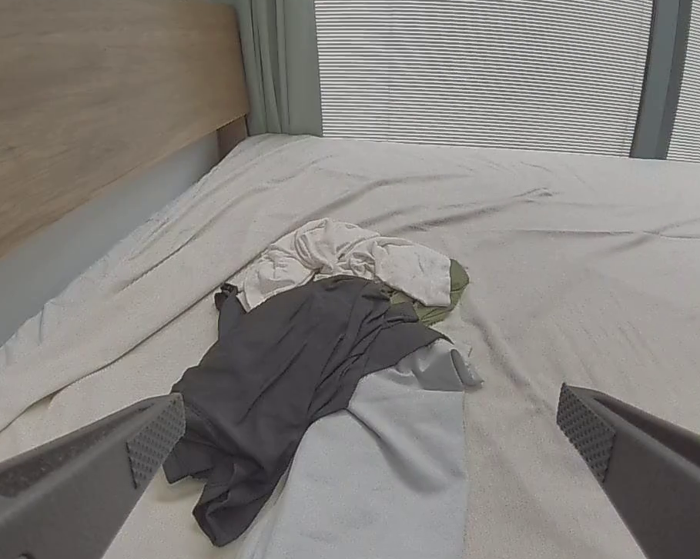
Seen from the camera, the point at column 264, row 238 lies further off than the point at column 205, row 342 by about 21.7 cm.
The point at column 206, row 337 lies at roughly 51.1 cm from the camera.
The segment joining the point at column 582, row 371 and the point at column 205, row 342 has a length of 47.7 cm.
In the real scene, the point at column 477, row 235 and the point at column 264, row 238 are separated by 40.2 cm, point to point.
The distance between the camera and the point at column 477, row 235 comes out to 74.4 cm.
